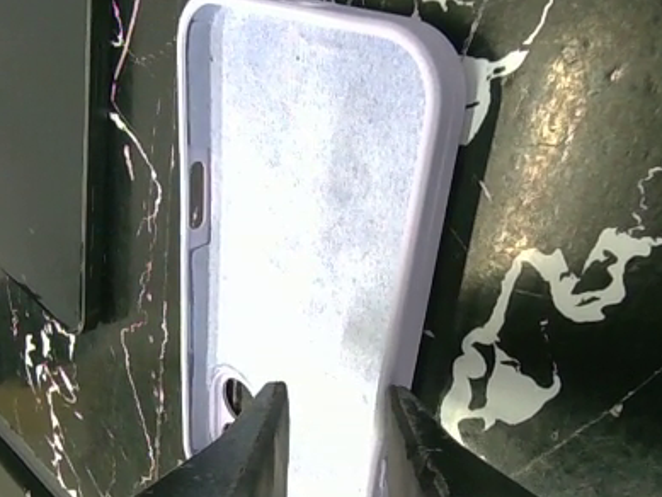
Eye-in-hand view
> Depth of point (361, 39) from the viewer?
0.140 meters.
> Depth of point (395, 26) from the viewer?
0.125 meters.
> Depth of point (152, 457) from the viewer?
0.261 meters.
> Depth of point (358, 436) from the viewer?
0.172 meters.
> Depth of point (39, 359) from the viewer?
0.314 meters.
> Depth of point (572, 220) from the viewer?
0.122 meters.
